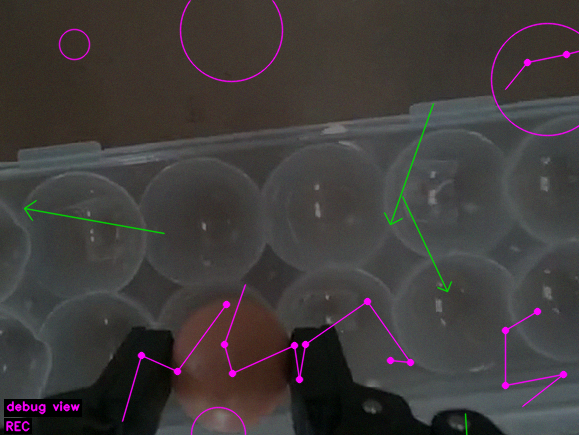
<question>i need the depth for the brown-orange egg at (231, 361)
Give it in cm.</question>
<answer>12.3</answer>
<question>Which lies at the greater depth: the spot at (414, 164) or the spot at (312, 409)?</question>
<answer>spot at (414, 164)</answer>
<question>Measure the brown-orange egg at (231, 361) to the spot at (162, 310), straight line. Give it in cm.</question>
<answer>6.4</answer>
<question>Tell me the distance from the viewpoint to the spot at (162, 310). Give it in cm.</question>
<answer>17.8</answer>
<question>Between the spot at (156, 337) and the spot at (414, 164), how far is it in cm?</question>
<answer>11.5</answer>
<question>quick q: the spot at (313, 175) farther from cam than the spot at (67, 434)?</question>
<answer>Yes</answer>
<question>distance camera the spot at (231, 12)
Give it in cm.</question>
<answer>19.1</answer>
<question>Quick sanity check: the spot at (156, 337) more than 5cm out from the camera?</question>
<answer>Yes</answer>
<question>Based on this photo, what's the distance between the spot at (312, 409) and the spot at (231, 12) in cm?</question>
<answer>16.1</answer>
